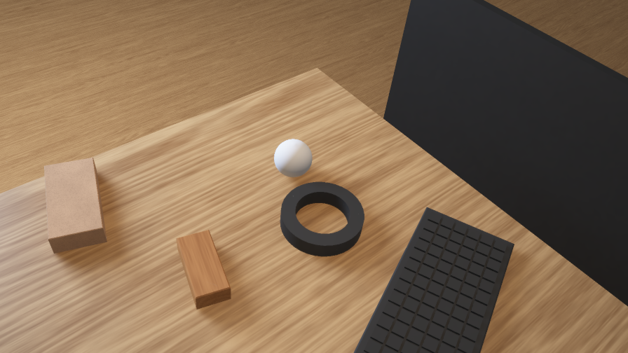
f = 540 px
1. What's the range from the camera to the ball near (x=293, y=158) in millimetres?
782mm
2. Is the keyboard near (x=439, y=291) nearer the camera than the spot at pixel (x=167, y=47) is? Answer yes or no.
yes
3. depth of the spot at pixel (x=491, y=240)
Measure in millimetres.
748mm
